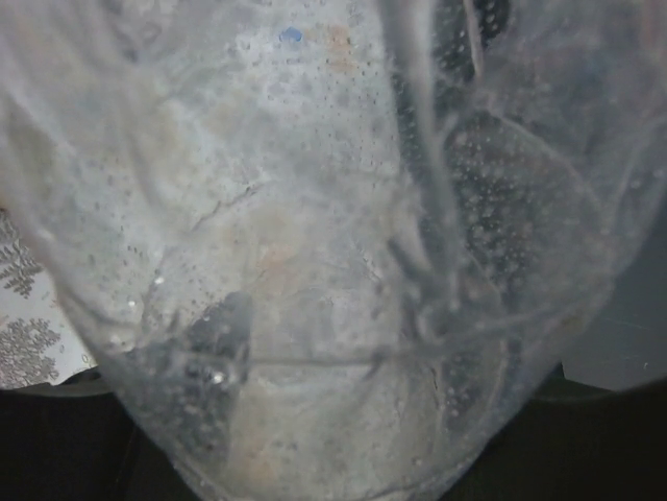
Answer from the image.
> Distance from the point at (591, 348) to the point at (625, 362) (centimeters)?
About 2.9 cm apart.
> Can you estimate how far the point at (656, 281) is from the point at (600, 311) (centimeters)?
roughly 6.7 cm
> what depth is the point at (608, 348) at
Give it in centimeters.
Its depth is about 33.0 cm.
> Depth estimate for the point at (648, 358), please. Give it in centimeters.
Roughly 32.9 cm from the viewpoint.
> From where this photo was taken, how far away is the point at (591, 348) (centimeters)?
I'd say 32.9 cm.
> Less than 80 cm between the lens and the point at (663, 261)?
yes
> Length of the straight line joining the point at (648, 358) and the point at (663, 261) (centimeters)?
I'd say 9.8 cm.
